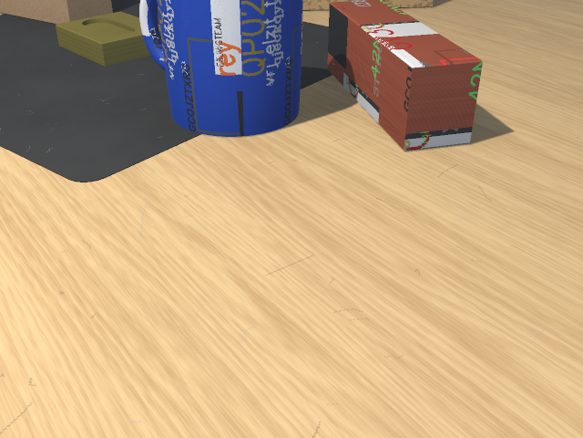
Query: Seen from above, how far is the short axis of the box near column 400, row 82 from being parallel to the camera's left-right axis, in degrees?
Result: 15 degrees.
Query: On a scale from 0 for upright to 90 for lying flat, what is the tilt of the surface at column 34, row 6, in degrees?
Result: 0 degrees.
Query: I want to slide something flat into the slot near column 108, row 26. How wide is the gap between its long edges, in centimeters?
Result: 2.1 centimetres.
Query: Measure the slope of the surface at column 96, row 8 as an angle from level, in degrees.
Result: 90 degrees.
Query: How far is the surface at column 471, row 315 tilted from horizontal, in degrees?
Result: 0 degrees.
